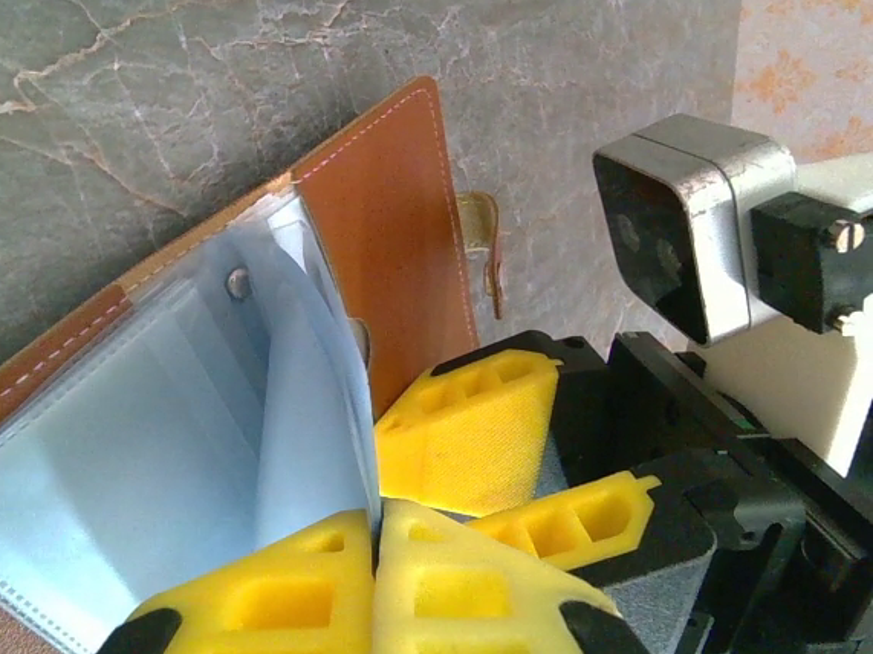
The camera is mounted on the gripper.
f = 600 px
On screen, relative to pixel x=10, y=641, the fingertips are higher.
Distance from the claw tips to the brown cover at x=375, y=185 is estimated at 92 mm.
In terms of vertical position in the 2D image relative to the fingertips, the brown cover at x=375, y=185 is further up.
